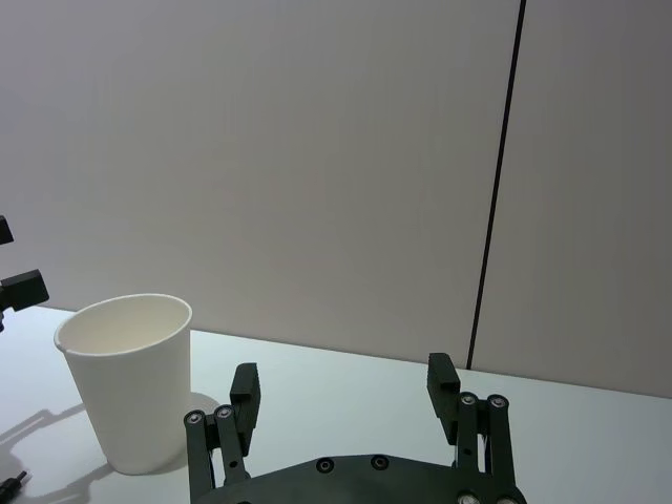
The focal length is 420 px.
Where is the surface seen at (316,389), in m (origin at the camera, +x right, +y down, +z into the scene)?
(-0.017, 0.135, 0.407)

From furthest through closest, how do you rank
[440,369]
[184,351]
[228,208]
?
[228,208], [184,351], [440,369]

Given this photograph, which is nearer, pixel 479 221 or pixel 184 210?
pixel 479 221

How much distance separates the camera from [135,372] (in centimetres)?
27.0

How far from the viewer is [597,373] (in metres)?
0.40

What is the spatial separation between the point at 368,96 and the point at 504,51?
0.374 ft

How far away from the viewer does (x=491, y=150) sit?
0.35 meters

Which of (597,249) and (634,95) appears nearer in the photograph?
(634,95)

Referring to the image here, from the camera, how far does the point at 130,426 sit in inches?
11.30

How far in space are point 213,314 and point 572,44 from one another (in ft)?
1.44

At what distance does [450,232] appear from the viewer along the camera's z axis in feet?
1.28

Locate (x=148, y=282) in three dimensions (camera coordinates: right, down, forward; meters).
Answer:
(-0.224, 0.037, 0.498)

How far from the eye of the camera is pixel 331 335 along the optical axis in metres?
0.46

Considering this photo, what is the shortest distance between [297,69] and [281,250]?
177 mm

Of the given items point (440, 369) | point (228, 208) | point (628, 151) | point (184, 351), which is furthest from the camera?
point (228, 208)

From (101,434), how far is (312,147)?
0.29m

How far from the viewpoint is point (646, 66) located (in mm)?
308

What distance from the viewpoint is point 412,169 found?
0.38 metres

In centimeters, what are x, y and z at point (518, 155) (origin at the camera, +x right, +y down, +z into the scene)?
(15.7, -8.3, 35.1)

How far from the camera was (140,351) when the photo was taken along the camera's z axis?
26.6 centimetres

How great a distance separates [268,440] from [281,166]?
25.0 cm

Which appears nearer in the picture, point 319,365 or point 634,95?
point 634,95

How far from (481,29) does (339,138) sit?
14.4cm
